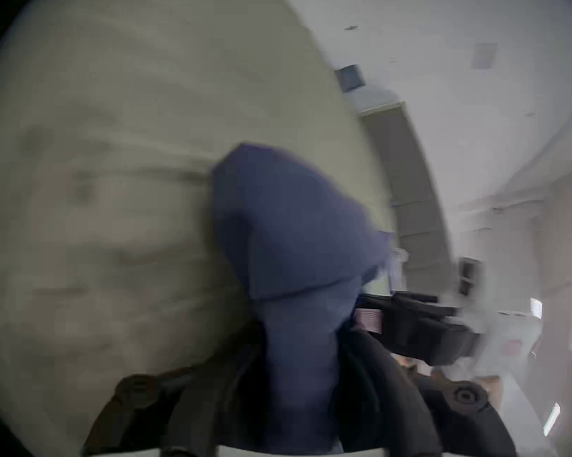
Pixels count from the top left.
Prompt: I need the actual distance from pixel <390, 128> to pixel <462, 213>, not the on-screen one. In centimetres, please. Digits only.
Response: 499.9

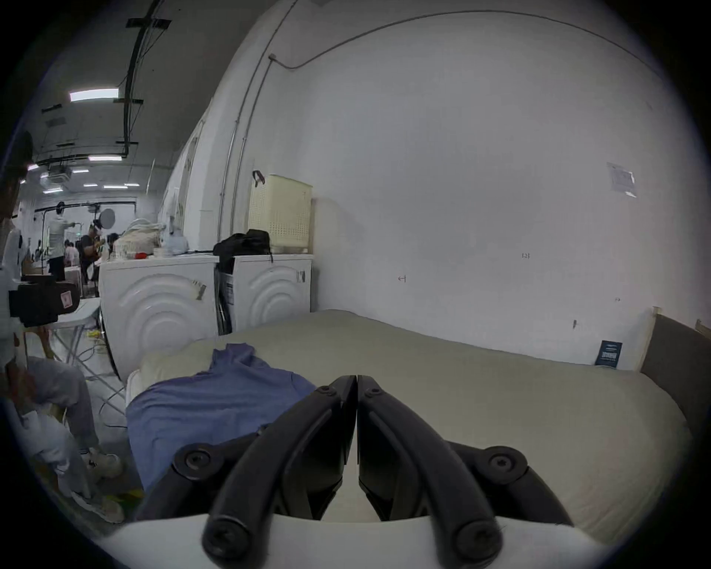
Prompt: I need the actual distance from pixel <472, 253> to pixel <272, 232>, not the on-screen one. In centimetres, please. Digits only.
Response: 111.1

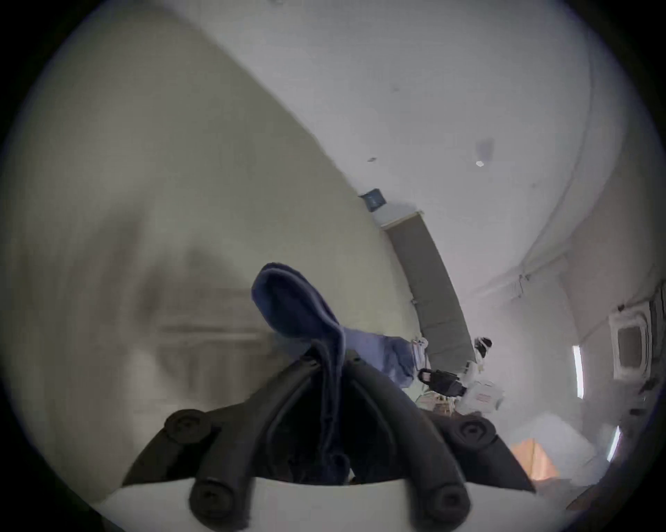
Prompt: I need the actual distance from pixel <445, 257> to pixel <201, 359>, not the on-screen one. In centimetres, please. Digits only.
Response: 267.4

